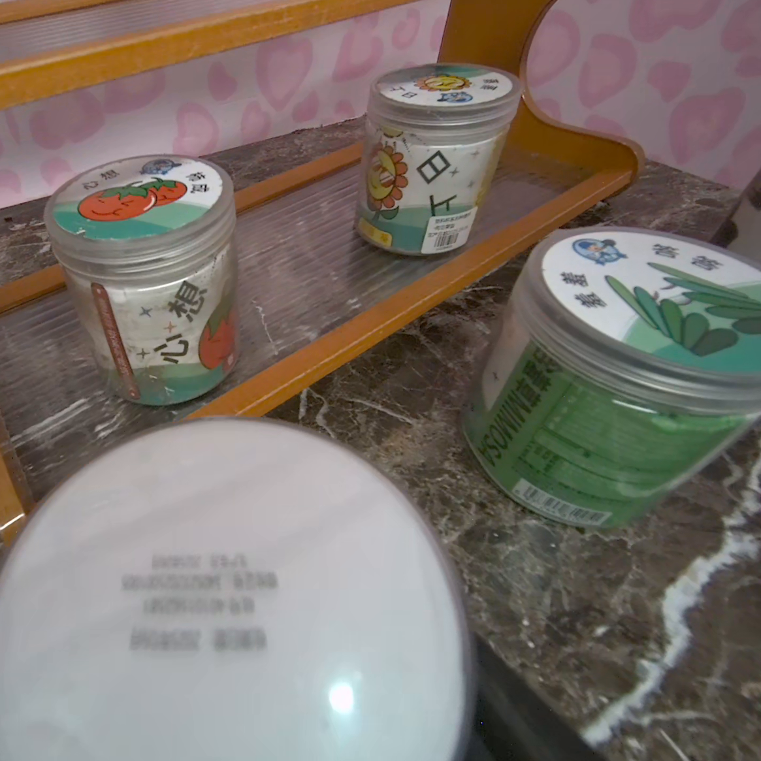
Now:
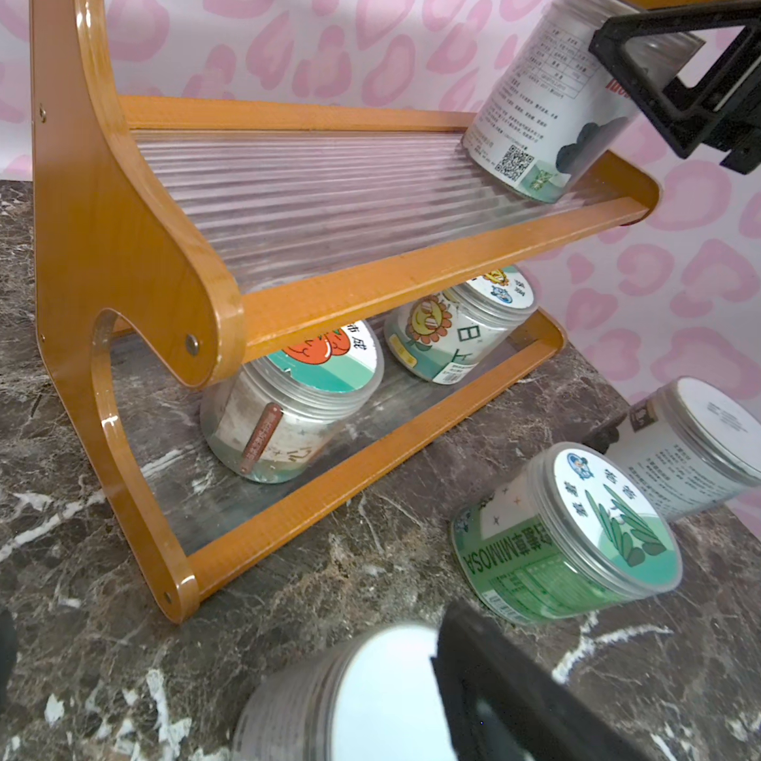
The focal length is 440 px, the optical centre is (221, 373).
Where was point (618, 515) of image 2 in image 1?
[677, 294]
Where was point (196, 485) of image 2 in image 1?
[101, 430]
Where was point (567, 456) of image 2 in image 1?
[573, 243]
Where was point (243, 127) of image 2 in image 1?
[24, 15]
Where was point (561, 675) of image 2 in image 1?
[685, 595]
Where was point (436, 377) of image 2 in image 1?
[423, 247]
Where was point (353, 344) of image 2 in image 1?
[190, 190]
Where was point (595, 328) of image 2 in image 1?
[720, 143]
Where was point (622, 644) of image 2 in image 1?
out of view
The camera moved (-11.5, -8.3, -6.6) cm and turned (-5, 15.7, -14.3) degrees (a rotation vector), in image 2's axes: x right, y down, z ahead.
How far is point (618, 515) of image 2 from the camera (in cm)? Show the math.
Same point in image 1: (677, 294)
Lens distortion: small, but non-square pixels can throw off triangulation
Estimated depth: about 25.2 cm
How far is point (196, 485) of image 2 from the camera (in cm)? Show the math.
Same point in image 1: (101, 430)
Lens distortion: small
With the camera's turn undone = (101, 430) rotated by (5, -15.7, 14.3) degrees = (-48, 345)
Parallax in x = -48 - 196 = -244 px
Pixels from centre = -48 - 221 = -269 px
Depth = (focal length * move right - pixels from centre * move ahead) / parallax = (440 * (-11.5) - (-269) * (-6.6)) / (-244) = (-5060 - 1775.4) / (-244) = -6835.4 / (-244) = 28.0 cm
